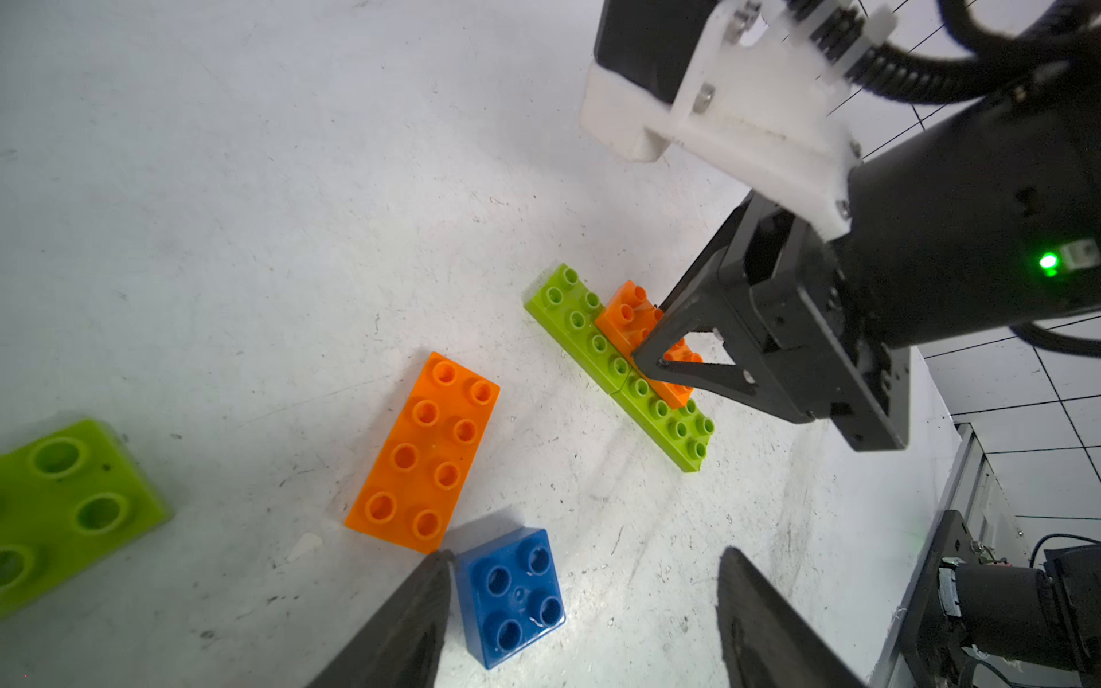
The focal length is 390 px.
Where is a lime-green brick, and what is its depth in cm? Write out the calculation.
Location: (563, 304)
Opposite edges: (544, 284), (628, 372)
Span in pixels = √((628 − 544)² + (372 − 284)²) = 122 px
Physical span ≈ 6.0 cm
Distance = focal length × physical span ÷ span in pixels = 390 × 6.0 ÷ 122 = 19.2 cm
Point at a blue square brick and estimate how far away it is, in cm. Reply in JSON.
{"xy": [506, 579], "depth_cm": 13.0}
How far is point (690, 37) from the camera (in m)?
0.099
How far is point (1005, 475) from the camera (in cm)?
48.0
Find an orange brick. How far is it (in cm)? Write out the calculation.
Location: (403, 509)
Opposite edges: (388, 438), (465, 477)
Span in pixels = √((465 − 388)² + (477 − 438)²) = 86 px
Physical span ≈ 3.0 cm
Distance = focal length × physical span ÷ span in pixels = 390 × 3.0 ÷ 86 = 13.6 cm
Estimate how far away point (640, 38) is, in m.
0.104
